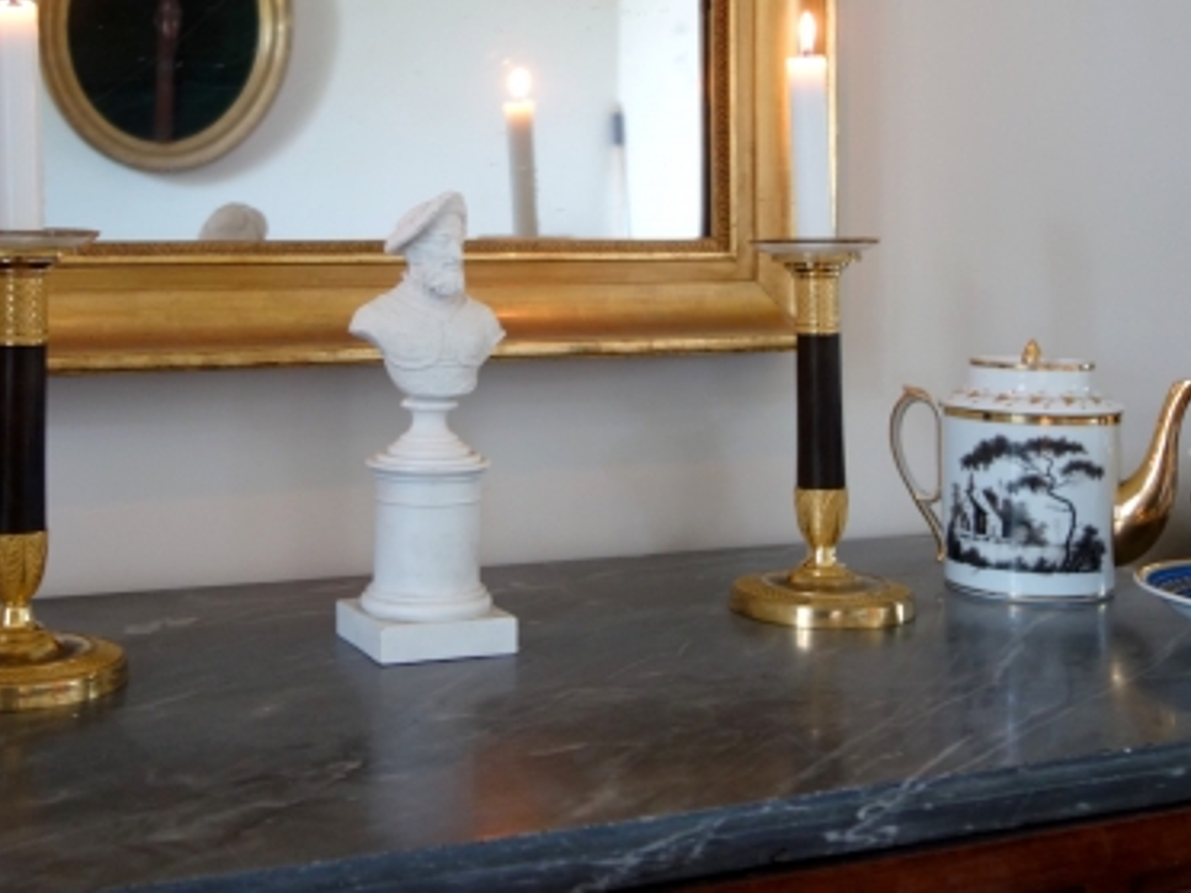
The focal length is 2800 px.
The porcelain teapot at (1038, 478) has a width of 0.18 metres.
